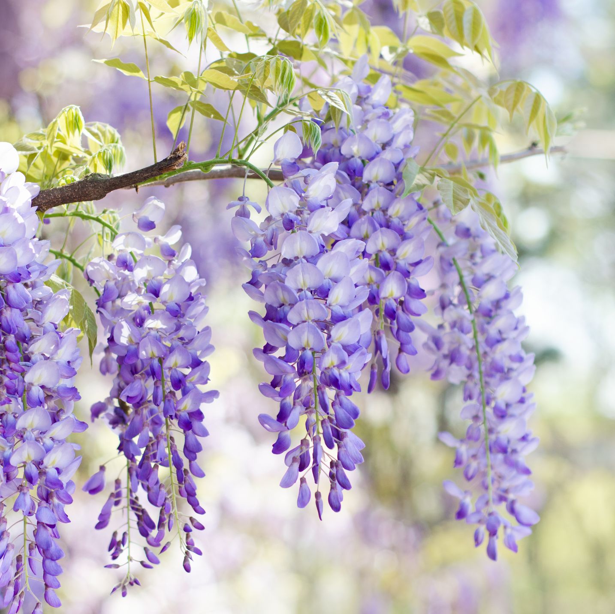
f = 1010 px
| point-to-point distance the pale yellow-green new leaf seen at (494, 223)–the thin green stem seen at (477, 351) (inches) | 3.9 |
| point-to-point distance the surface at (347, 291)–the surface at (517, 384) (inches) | 7.7 |
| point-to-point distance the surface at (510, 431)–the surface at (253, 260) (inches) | 9.2 |
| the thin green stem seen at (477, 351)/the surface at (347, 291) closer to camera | surface at (347, 291) |
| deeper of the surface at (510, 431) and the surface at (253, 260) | surface at (510, 431) |
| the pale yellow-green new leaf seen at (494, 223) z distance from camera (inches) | 25.0 |
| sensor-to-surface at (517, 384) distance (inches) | 27.2 |
